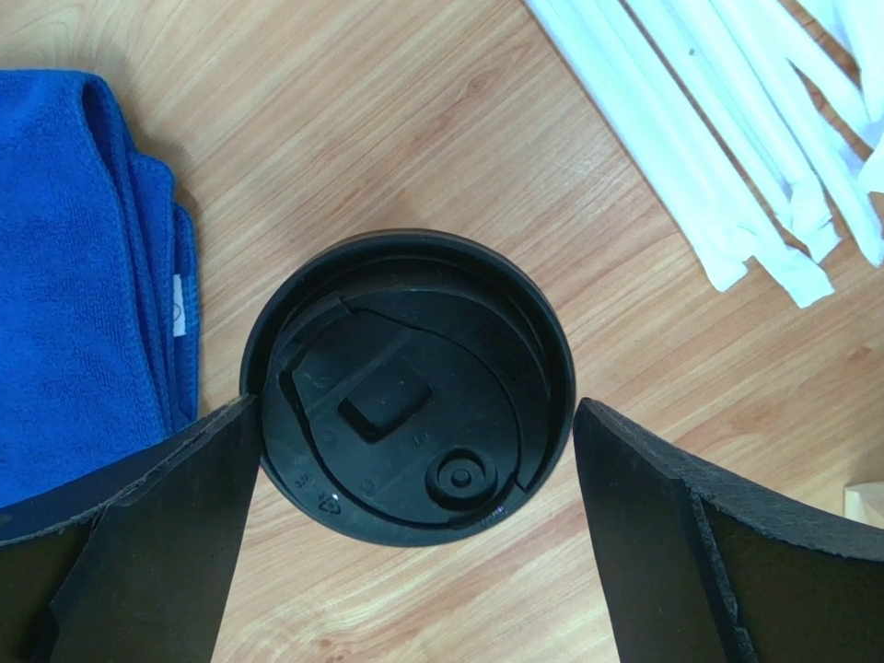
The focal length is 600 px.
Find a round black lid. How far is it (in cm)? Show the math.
Position in the image: (406, 366)
Opposite edges: (368, 235), (452, 540)
Span in the image = √((452 - 368)² + (540 - 235)²) = 316 px
True span ≈ 8.3 cm
Distance = focal length · true span / span in the image = 600 · 8.3 / 316 = 15.8 cm
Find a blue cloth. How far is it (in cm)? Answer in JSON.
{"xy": [13, 366], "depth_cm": 22.1}
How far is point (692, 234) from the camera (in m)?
0.233
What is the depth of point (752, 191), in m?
0.229
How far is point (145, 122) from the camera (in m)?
0.226
